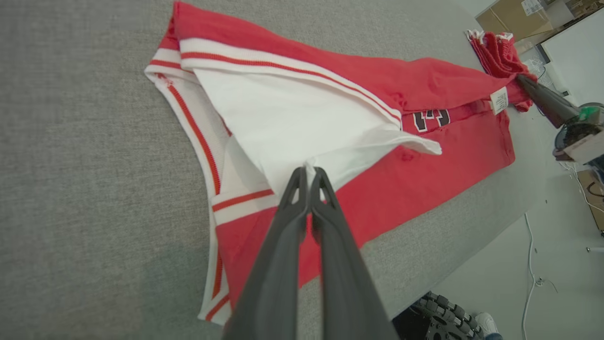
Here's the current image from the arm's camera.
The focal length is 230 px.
The spot at (x=90, y=221) lies at roughly 0.107 metres from the camera.
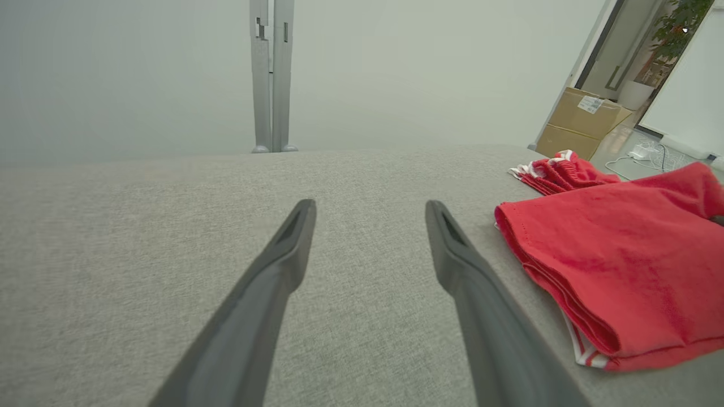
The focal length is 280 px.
The spot at (x=371, y=378) lies at roughly 0.153 metres from the camera.
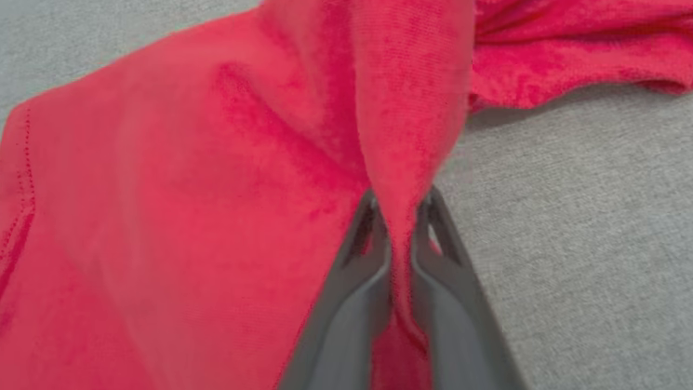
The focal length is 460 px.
The spot at (x=605, y=379) lies at roughly 0.152 metres from the camera.
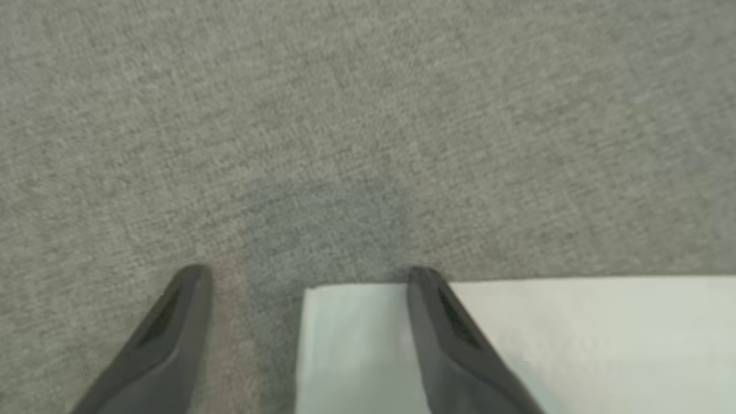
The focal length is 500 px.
The spot at (x=557, y=147) lies at roughly 0.124 metres from the camera.
